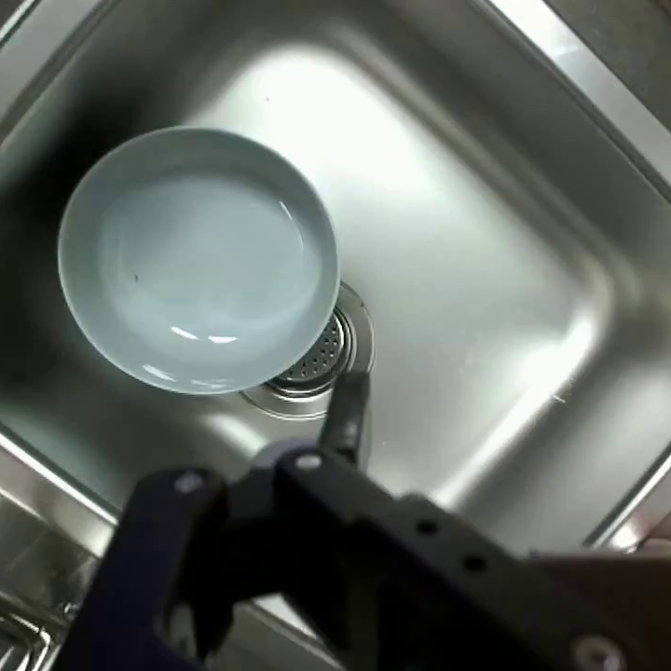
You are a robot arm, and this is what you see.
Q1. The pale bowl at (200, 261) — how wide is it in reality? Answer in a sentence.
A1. I'd estimate 18.2 cm.

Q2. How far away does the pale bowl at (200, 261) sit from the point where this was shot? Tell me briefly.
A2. Somewhere near 51.7 cm.

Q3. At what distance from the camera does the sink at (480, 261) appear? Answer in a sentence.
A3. It's roughly 55.1 cm from the lens.

